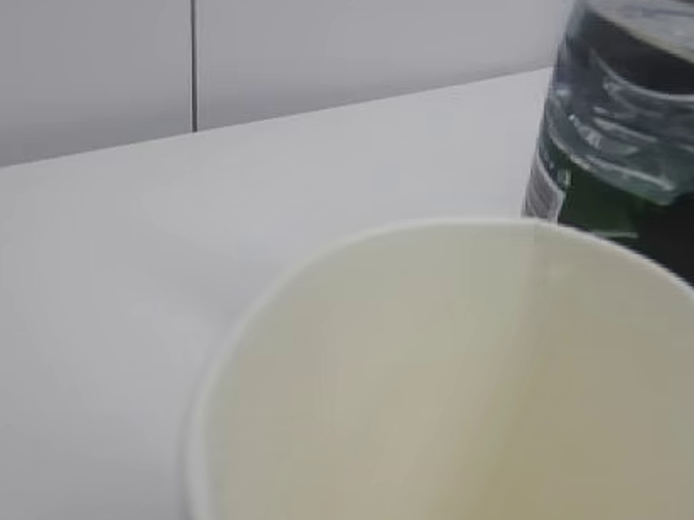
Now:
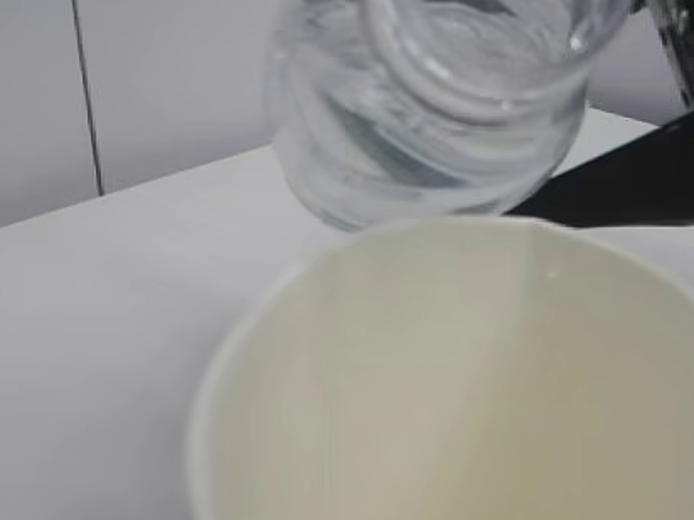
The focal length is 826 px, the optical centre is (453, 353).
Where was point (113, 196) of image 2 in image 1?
[202, 134]
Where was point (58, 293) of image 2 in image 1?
[151, 212]
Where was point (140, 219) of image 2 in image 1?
[231, 156]
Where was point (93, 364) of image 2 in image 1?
[182, 278]
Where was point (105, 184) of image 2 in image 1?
[199, 121]
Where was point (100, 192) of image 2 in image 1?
[193, 128]
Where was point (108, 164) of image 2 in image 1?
[204, 101]
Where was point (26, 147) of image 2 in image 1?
[130, 74]
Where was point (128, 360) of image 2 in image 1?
[215, 279]
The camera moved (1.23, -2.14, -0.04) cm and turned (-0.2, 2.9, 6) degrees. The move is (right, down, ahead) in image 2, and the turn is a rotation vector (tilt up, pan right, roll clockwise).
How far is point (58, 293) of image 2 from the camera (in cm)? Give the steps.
In image 1: (151, 212)
Lens distortion: small
Without the rotation = (151, 212) rotated by (0.2, -2.9, -6) degrees = (89, 241)
Disparity in y = 241 − 293 = -52 px
Pixels from centre = 241 − 353 = -112 px
Depth = (focal length × move down − pixels from centre × move ahead) ÷ disparity = (826 × (-2.14) − (-112) × (-0.04)) ÷ (-52) = (-1767.64 − 4.48) ÷ (-52) = -1772.12 ÷ (-52) = 34.1 cm
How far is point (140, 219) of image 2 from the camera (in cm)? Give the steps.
In image 1: (231, 156)
Lens distortion: small
Without the rotation = (231, 156) rotated by (0.2, -2.9, -6) degrees = (165, 177)
Disparity in y = 177 − 219 = -42 px
Pixels from centre = 177 − 353 = -176 px
Depth = (focal length × move down − pixels from centre × move ahead) ÷ disparity = (826 × (-2.14) − (-176) × (-0.04)) ÷ (-42) = (-1767.64 − 7.04) ÷ (-42) = -1774.68 ÷ (-42) = 42.3 cm
